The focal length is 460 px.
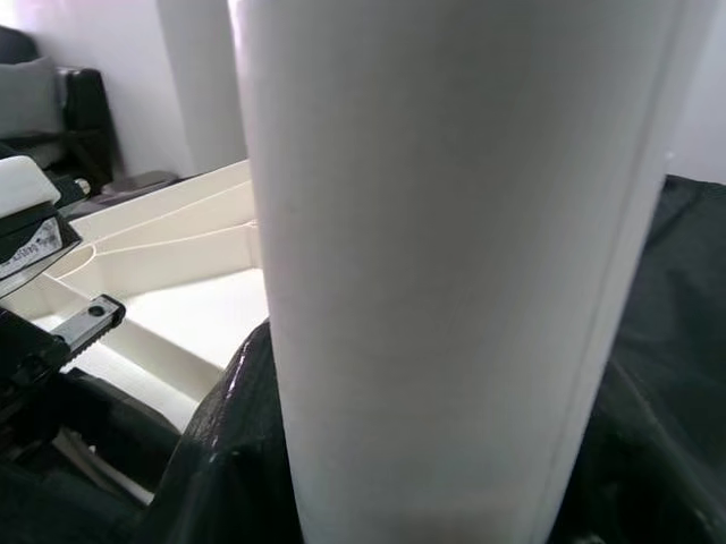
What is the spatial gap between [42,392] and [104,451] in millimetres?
30

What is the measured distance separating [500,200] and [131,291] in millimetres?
302

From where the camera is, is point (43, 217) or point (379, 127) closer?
point (379, 127)

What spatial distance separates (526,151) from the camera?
44mm

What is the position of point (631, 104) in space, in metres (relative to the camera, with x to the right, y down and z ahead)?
(0.026, -0.015, 0.043)

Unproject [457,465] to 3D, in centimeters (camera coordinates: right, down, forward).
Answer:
(1.1, 2.3, 5.3)

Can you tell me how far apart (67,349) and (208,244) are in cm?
16.1

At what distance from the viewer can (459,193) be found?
0.149 feet

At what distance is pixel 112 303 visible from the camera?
0.182 m

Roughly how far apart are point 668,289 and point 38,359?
0.306 metres

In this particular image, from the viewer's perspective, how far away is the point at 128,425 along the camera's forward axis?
0.159 m

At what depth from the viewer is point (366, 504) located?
0.055 meters

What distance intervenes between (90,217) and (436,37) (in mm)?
334

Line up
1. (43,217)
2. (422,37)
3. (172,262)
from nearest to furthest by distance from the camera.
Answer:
(422,37), (43,217), (172,262)

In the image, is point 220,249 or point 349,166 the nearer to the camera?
point 349,166

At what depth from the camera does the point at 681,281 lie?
0.270 metres

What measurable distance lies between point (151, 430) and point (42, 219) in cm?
8.0

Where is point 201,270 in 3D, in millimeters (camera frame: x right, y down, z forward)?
(-107, 2, 307)

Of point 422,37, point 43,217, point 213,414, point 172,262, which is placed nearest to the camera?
point 422,37

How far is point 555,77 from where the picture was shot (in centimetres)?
4.1

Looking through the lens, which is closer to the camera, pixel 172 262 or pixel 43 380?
pixel 43 380

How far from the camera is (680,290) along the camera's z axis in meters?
0.262

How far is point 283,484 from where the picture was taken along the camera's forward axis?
5.9 cm
